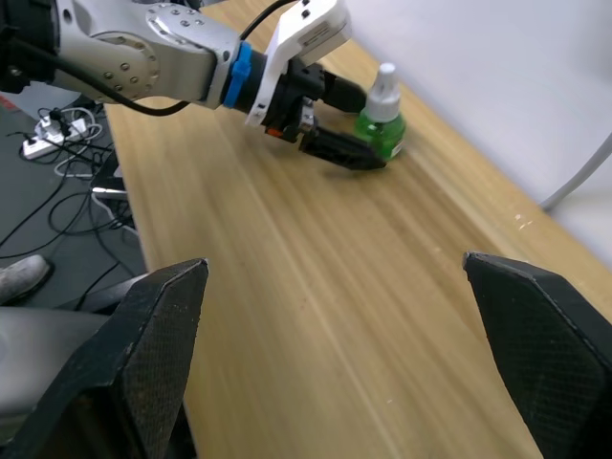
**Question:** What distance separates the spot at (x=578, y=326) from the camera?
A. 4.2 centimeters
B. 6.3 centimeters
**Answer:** B

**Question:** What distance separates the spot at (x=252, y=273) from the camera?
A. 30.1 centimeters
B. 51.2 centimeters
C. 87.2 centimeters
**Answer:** A

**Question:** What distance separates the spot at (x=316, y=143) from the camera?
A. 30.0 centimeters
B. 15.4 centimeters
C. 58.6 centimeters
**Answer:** A

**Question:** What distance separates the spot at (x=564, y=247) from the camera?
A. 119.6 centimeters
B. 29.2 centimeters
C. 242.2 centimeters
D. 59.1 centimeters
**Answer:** B

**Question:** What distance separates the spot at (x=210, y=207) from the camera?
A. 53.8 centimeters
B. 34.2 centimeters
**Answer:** B

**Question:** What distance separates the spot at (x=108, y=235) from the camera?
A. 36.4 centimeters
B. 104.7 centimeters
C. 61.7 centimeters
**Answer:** B

